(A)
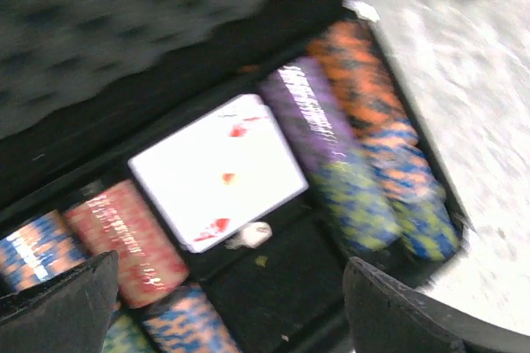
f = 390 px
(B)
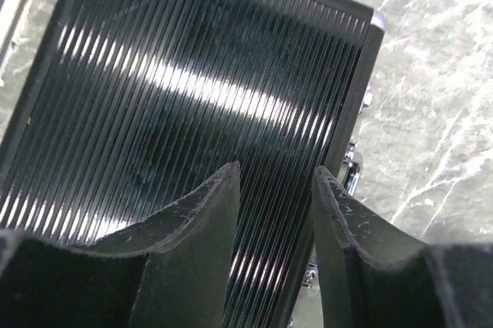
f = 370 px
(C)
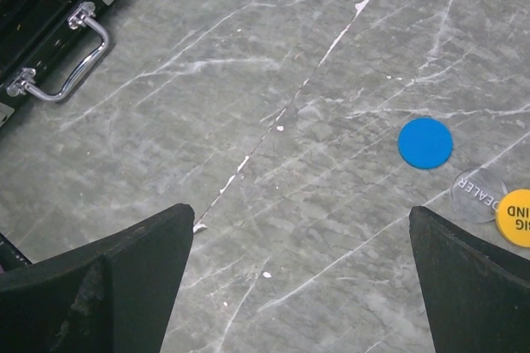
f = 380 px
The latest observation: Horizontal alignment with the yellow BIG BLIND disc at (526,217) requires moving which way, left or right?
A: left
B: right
B
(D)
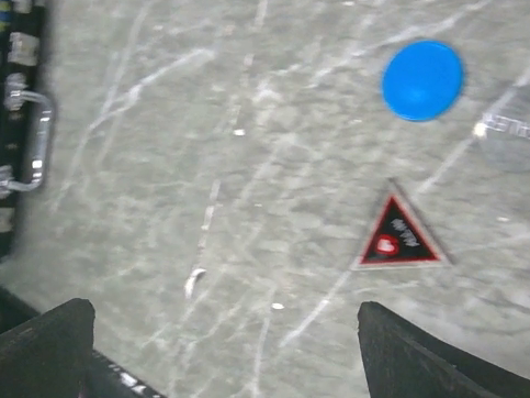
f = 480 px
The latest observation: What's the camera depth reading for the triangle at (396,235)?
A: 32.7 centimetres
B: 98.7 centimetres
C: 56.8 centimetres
A
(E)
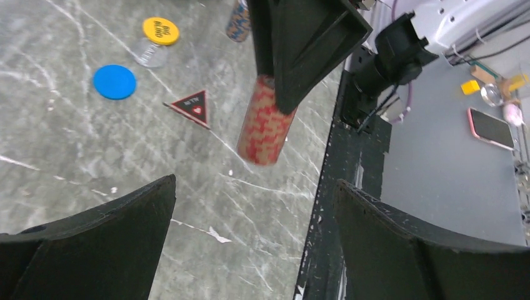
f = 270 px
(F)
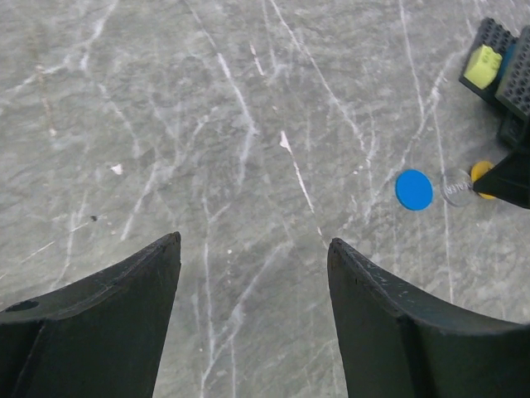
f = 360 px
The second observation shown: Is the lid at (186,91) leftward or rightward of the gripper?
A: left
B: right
A
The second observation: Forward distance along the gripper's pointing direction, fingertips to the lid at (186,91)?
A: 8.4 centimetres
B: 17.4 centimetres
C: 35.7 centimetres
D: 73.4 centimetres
A
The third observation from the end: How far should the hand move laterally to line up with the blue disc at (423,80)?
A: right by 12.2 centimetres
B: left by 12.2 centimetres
A
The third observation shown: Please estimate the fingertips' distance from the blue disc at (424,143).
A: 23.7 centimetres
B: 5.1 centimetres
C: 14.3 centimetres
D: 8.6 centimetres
A
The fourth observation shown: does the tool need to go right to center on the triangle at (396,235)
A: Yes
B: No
A
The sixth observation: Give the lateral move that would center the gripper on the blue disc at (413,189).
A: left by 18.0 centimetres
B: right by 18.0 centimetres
B
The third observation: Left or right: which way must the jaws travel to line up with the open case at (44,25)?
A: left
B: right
A
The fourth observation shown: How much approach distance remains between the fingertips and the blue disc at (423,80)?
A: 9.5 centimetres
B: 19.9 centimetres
B
